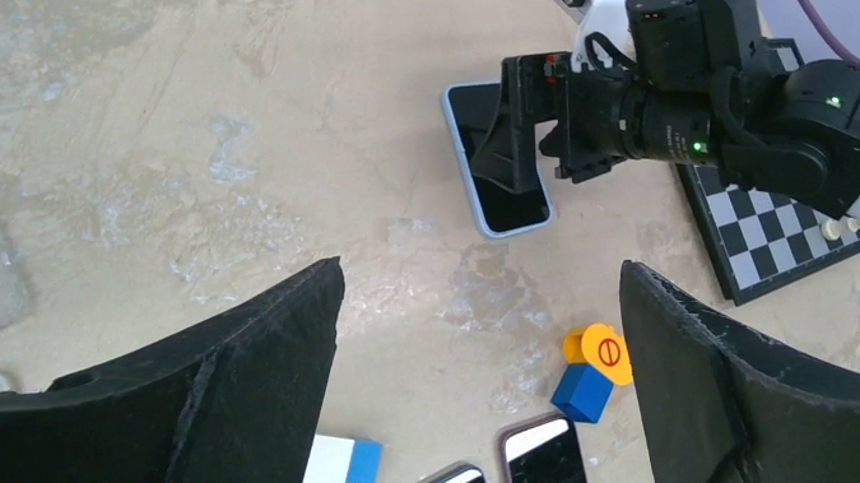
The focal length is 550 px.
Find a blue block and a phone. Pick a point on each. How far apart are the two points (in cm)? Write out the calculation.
Blue block: pixel (582, 393), depth ≈ 45.7 cm
Phone: pixel (540, 445), depth ≈ 45.2 cm
Gap across the image ≈ 5.5 cm
Depth gap = 45.7 - 45.2 = 0.5 cm
Total distance = √(gap across the image² + depth gap²) = √(5.5² + 0.5²) = 5.5 cm
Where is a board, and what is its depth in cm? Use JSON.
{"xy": [770, 247], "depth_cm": 63.5}
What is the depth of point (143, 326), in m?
0.361
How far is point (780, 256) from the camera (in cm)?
63.9
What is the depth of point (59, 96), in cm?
38.1
